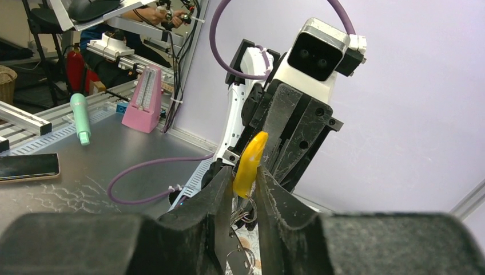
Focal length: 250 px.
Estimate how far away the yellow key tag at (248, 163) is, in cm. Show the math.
Actual span ~ 1.1 cm
Edges: (239, 160), (257, 166)
Apparent span = sqrt((257 - 239)**2 + (166 - 160)**2) = 19 px
Depth = focal length * actual span / apparent span = 250 * 1.1 / 19 = 14.5 cm
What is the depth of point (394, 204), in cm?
86.0
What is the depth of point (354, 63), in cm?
21.4
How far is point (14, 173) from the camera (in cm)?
48.3
